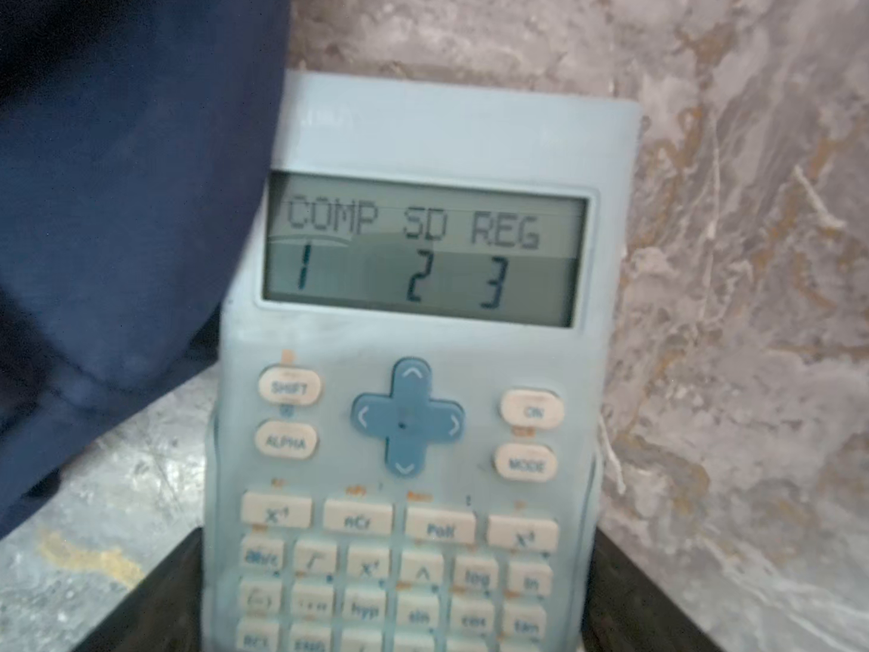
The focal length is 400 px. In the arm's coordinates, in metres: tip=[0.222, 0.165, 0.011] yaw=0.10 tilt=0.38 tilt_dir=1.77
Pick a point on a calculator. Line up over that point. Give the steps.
Calculator: pixel (404, 468)
Spot straight below the gripper: (382, 546)
Gap right in the picture ≈ 0.006 m
Gap up in the picture ≈ 0.026 m
Picture right, in the arm's axes = (cos(yaw), sin(yaw)) = (cos(0.10), sin(0.10)) = (0.995, 0.100)
Picture up, in the arm's axes = (-sin(yaw), cos(yaw)) = (-0.100, 0.995)
Move = gap right × picture right + gap up × picture up = 0.006 × (0.995, 0.100) + 0.026 × (-0.100, 0.995) = (0.003, 0.026) m
Target = tip + move = (0.222, 0.165) + (0.003, 0.026) = (0.225, 0.191) m
Distance to move = √(0.003² + 0.026²) = 0.026 m
Lined up already (within 0.02 m)? 0.026 ≥ 0.02, so no
